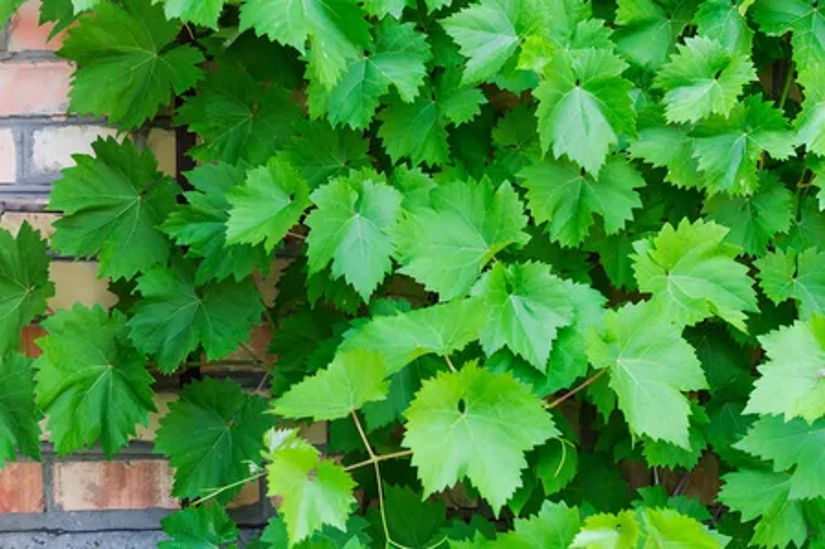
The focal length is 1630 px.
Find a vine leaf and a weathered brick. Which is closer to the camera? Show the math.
Vine leaf: at (474, 432), depth ≈ 160.8 cm
Weathered brick: at (113, 485), depth ≈ 194.0 cm
Compare the depths: 160.8 < 194.0
Answer: vine leaf
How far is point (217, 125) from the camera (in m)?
1.841
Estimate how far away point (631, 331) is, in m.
1.697
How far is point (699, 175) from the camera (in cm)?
181.7
